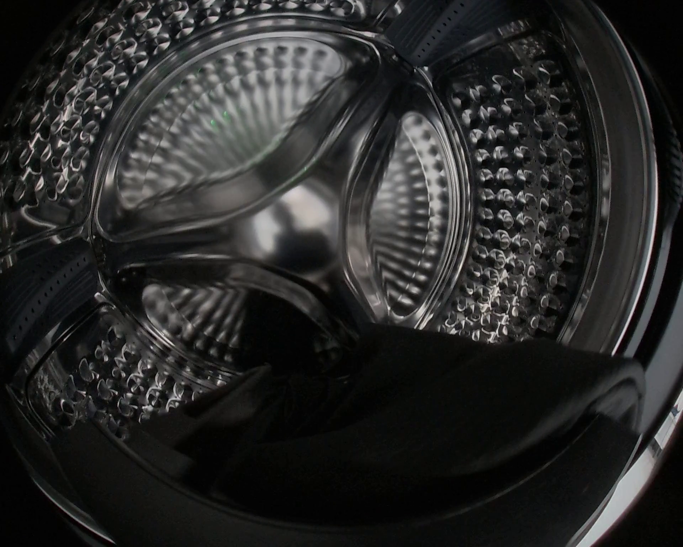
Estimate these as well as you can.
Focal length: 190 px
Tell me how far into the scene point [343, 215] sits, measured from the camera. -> 0.16 metres
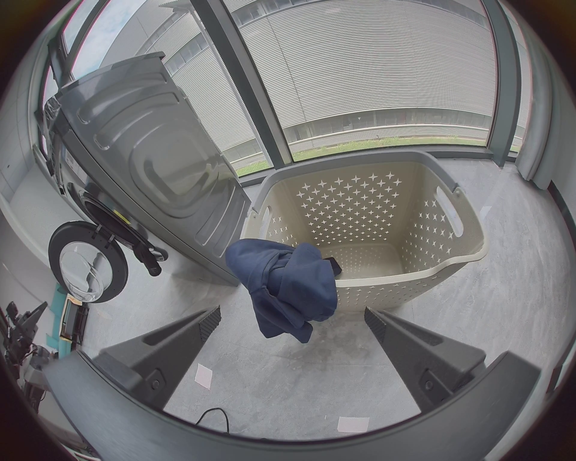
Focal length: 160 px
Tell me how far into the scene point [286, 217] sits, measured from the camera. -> 0.42 metres
